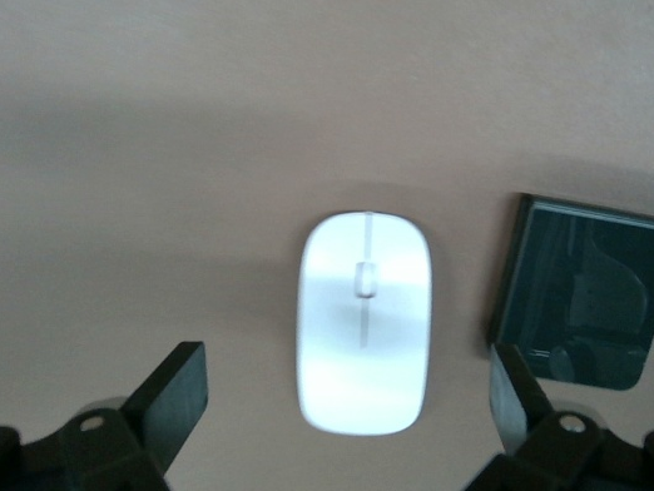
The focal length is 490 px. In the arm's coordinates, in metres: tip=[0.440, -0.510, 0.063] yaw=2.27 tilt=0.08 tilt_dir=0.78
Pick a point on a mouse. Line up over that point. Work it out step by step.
Mouse: at (366, 264)
Spot straight below the gripper: (355, 323)
Gap right in the picture ≈ 0.005 m
Gap up in the picture ≈ 0.026 m
Picture right, in the arm's axes = (cos(yaw), sin(yaw)) = (cos(2.27), sin(2.27)) = (-0.644, 0.765)
Picture up, in the arm's axes = (-sin(yaw), cos(yaw)) = (-0.765, -0.644)
Move = gap right * picture right + gap up * picture up = 0.005 * (-0.644, 0.765) + 0.026 * (-0.765, -0.644) = (-0.023, -0.013) m
New position = tip + move = (0.440, -0.510) + (-0.023, -0.013) = (0.417, -0.523) m
Length of the move = sqrt((-0.023)^2 + (-0.013)^2) = 0.026 m
Lined up already (within 0.02 m)? 0.026 >= 0.02, so no
